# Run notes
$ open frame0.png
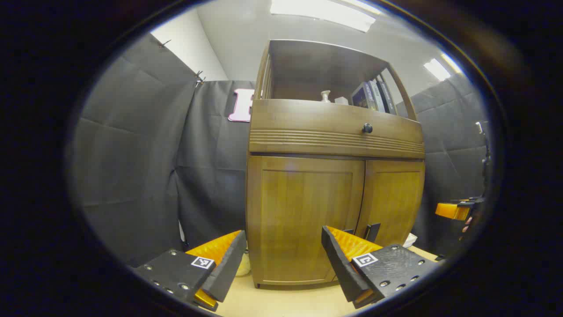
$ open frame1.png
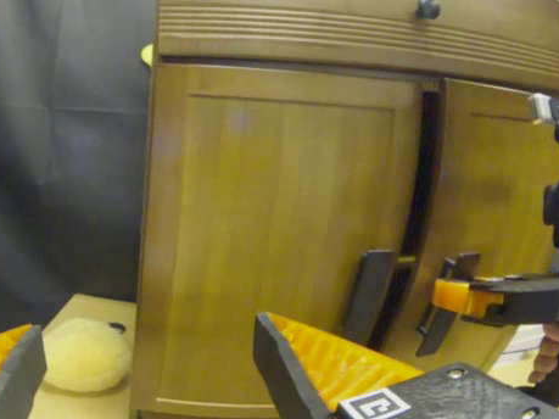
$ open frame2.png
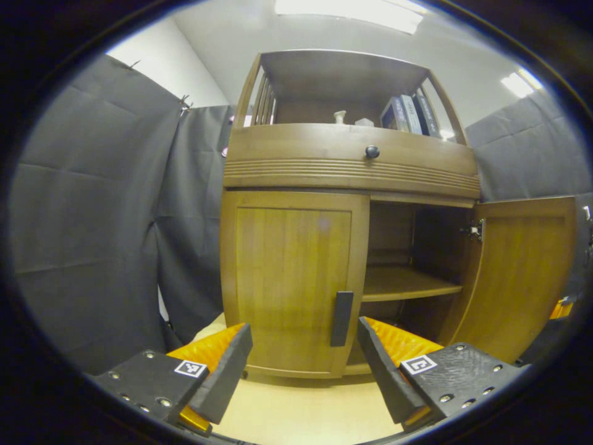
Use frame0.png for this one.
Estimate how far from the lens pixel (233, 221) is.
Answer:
81.0 cm.
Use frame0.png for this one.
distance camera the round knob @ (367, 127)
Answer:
It's roughly 30.9 cm from the lens.
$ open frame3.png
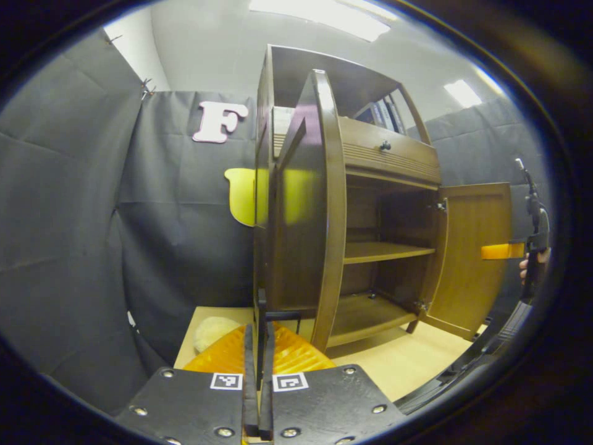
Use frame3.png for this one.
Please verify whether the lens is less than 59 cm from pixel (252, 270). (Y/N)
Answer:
N.
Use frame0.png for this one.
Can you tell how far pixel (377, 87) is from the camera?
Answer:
It's about 47.5 cm away.
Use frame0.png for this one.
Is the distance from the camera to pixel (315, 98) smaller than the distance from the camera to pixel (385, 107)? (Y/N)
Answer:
N.
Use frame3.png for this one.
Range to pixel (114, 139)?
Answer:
Roughly 52.2 cm from the viewpoint.
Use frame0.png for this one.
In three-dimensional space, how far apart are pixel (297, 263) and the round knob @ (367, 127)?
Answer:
About 47.3 cm, straight-line.
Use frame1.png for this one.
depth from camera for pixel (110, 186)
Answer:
The depth is 89.1 cm.
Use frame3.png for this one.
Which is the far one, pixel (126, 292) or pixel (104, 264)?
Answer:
Pixel (126, 292) is more distant.
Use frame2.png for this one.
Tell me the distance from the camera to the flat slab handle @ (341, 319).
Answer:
32.9 cm or so.
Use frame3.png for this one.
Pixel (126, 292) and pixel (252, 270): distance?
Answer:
Just about 63.6 cm.
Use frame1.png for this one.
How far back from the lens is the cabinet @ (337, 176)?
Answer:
Around 42.0 cm.
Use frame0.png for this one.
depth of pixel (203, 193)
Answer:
Roughly 78.6 cm from the viewpoint.
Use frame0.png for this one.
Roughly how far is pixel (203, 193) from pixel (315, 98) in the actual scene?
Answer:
That's roughly 96.8 cm.
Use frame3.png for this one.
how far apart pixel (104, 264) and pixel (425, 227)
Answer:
My estimate is 122.6 cm.
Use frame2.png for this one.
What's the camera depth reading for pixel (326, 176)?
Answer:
That's 36.2 cm.
